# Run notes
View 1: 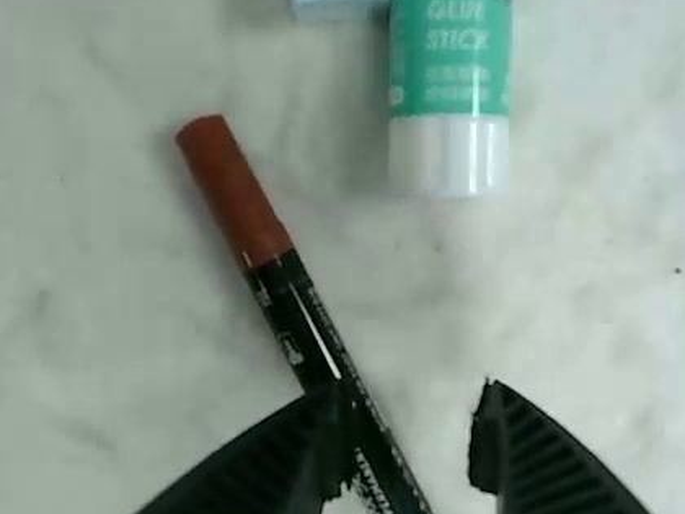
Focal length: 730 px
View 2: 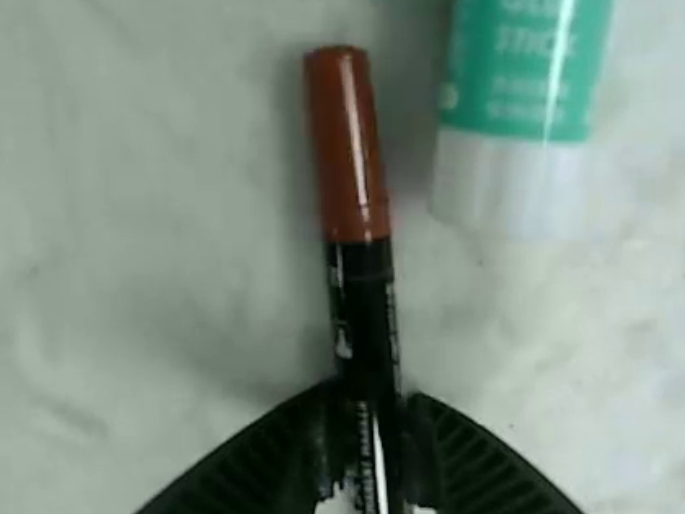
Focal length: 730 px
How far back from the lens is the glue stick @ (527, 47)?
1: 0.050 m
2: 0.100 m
2: 0.100 m
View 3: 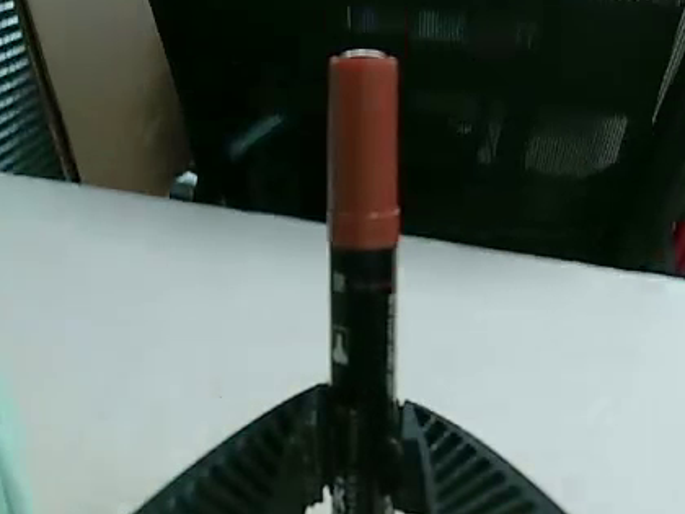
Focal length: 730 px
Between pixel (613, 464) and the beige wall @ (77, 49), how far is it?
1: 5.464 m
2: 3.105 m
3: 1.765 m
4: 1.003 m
4: 1.003 m
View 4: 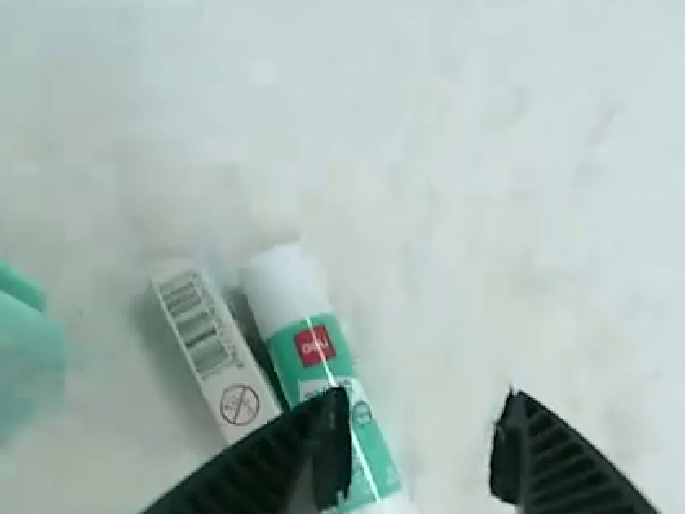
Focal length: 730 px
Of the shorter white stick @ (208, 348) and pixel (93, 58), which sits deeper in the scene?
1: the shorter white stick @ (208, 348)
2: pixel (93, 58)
2: pixel (93, 58)
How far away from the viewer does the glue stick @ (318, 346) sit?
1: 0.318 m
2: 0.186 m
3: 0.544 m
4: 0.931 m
2: 0.186 m
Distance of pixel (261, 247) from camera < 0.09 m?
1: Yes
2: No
2: No
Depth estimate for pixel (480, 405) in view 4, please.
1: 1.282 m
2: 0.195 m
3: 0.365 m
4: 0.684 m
2: 0.195 m
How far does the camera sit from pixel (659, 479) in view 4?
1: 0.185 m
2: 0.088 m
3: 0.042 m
1: 0.185 m
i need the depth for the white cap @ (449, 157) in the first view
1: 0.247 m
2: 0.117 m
2: 0.117 m
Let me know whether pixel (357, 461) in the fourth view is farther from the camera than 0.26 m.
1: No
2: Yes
1: No
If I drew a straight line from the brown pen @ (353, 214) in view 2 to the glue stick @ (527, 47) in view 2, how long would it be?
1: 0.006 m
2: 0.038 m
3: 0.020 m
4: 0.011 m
2: 0.038 m
